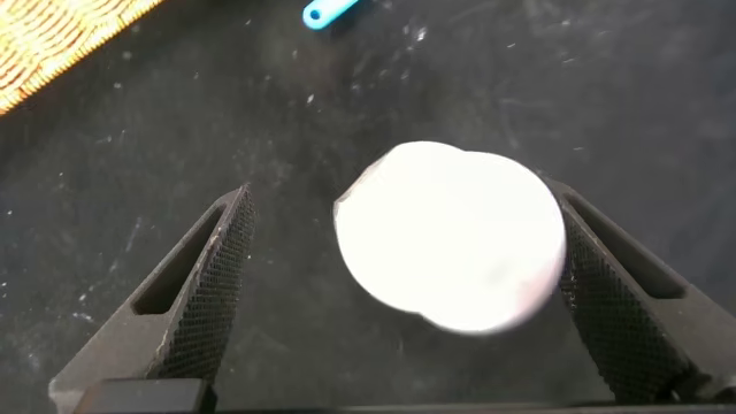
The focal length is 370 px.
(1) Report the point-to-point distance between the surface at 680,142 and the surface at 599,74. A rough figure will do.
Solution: around 7 centimeters
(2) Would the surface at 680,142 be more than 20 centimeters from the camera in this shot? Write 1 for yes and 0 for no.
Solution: 1
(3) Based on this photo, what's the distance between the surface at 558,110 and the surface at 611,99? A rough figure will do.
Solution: around 4 centimeters
